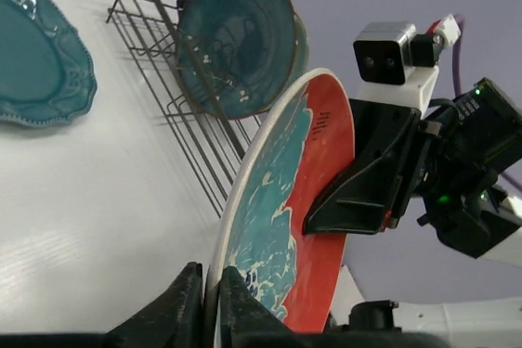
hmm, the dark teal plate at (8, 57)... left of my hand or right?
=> Left.
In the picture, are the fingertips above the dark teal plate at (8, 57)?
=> No.
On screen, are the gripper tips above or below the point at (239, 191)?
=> Below.
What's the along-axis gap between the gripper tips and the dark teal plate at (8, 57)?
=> 28.9cm.
